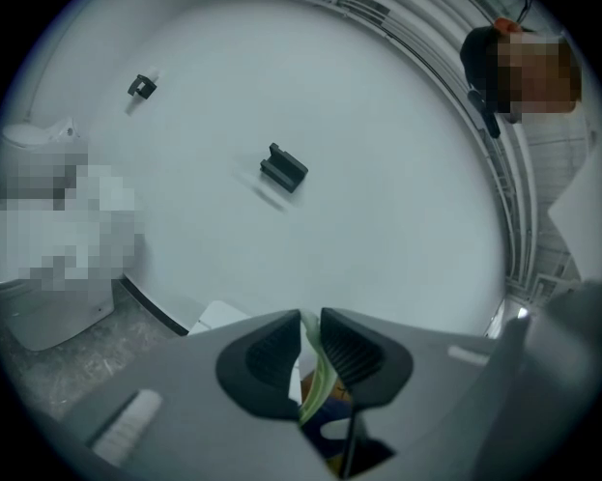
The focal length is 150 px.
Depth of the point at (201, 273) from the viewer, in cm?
Looking through the camera, the point at (201, 273) is about 60.7 cm away.
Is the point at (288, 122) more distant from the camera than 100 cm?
no
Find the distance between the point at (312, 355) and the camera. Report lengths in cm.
Looking through the camera, the point at (312, 355) is about 74.9 cm away.
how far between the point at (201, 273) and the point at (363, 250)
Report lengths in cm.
The actual distance between the point at (201, 273) and the point at (363, 250) is close to 78.1 cm.
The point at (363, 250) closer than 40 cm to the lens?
no
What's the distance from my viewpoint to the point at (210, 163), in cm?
Along the camera's viewing axis, the point at (210, 163) is 54.3 cm out.
